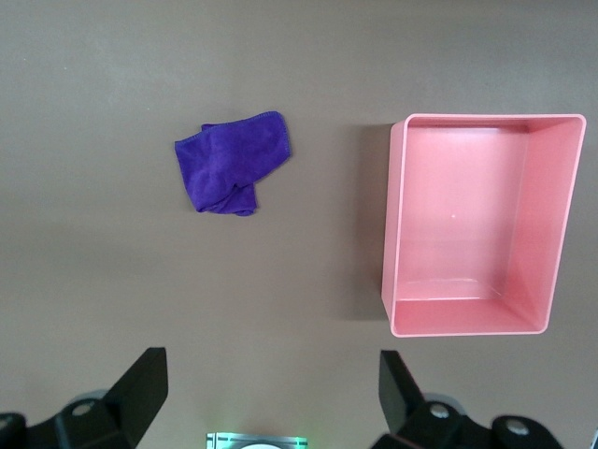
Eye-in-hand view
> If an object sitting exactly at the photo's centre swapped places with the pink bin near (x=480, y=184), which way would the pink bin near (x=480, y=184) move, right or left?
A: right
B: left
B
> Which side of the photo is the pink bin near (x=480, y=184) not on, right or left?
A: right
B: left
B
